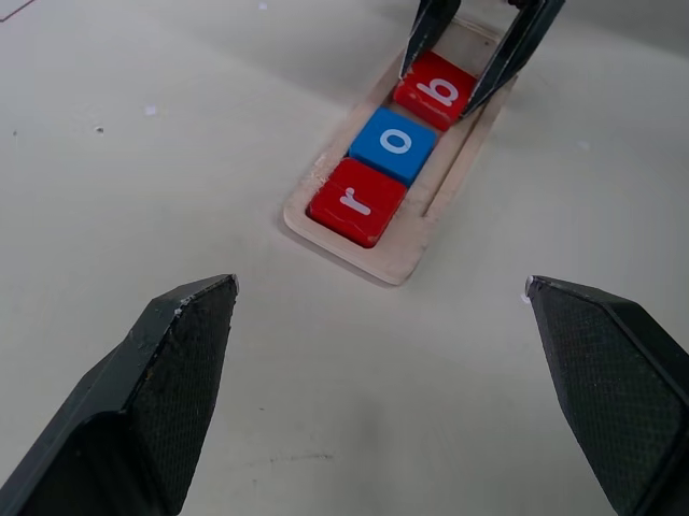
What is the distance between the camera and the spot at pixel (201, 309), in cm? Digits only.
8.0

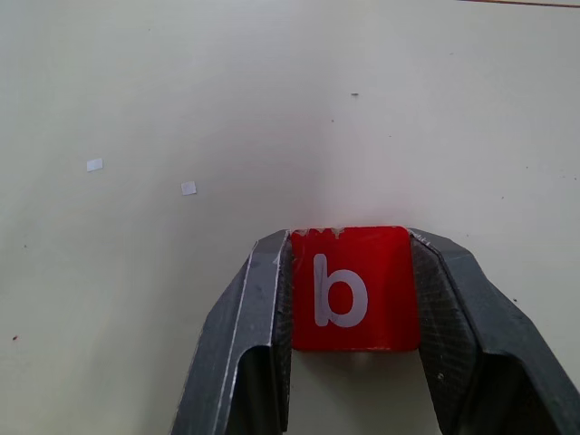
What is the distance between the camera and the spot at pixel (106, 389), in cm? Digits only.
9.6

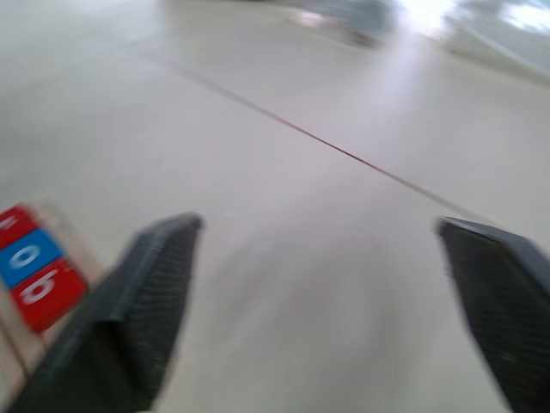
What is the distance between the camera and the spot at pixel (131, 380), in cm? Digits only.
6.4

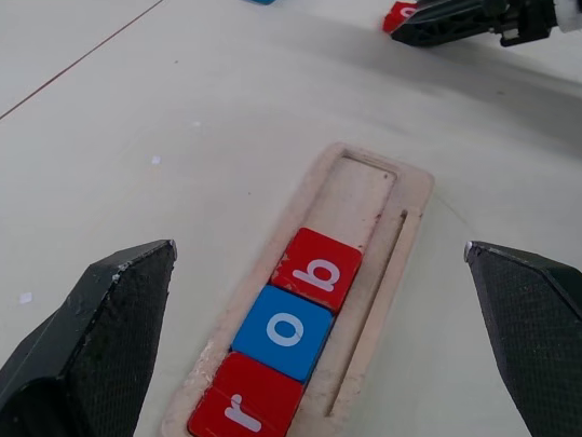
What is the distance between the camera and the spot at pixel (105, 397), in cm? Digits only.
6.5

